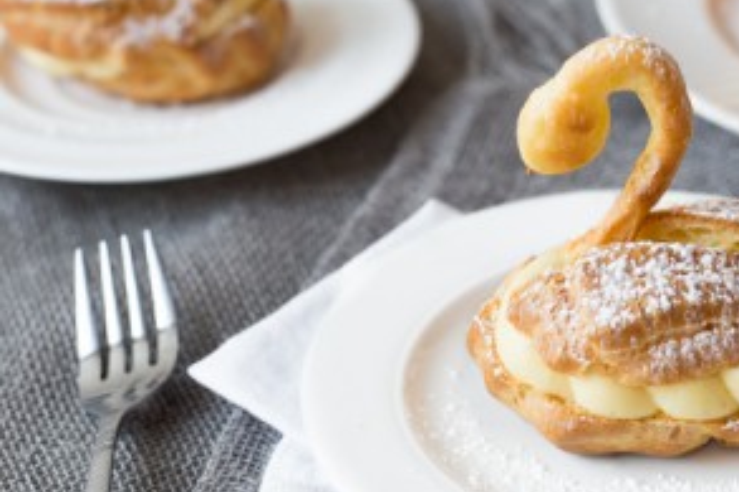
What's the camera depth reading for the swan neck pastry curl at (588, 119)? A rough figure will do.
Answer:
59 cm
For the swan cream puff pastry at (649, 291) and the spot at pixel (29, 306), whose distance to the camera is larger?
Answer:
the spot at pixel (29, 306)
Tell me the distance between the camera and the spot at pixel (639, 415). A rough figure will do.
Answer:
60 cm
